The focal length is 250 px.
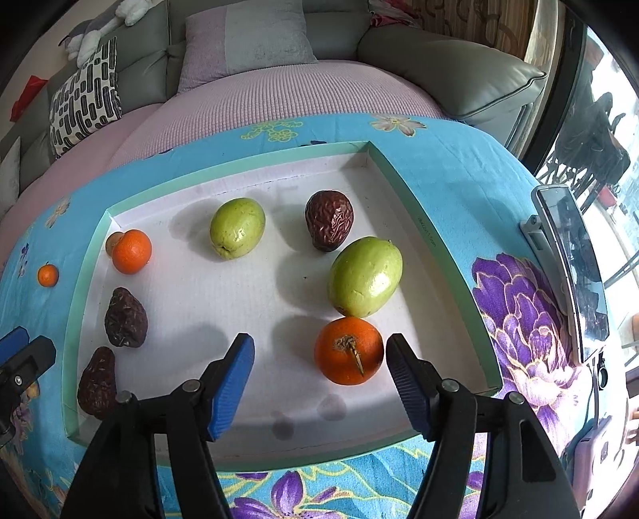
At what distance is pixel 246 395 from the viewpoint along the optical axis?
0.414 feet

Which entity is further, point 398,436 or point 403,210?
point 403,210

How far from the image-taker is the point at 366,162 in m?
0.222

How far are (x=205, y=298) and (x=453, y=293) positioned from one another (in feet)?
0.544

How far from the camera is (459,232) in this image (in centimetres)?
17.9

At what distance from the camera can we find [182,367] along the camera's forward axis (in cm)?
13.3

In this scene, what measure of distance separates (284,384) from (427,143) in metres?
0.304

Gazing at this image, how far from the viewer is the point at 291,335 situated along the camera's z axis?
5.68 inches

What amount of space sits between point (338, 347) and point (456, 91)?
19.86 inches

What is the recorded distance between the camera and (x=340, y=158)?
218mm

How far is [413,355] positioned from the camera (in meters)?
0.091

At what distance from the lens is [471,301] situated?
123 mm

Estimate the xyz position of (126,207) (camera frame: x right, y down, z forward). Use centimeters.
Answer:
(-20.1, -7.1, 19.1)

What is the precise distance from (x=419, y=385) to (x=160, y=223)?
0.246 meters

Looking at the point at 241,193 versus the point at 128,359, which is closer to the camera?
the point at 128,359

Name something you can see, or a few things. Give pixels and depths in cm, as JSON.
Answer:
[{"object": "green fruit", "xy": [364, 276], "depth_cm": 12.3}, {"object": "orange", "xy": [348, 350], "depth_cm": 10.9}]

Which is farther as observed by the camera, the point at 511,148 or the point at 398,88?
the point at 511,148

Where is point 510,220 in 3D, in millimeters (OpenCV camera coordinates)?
(195, -55, 188)
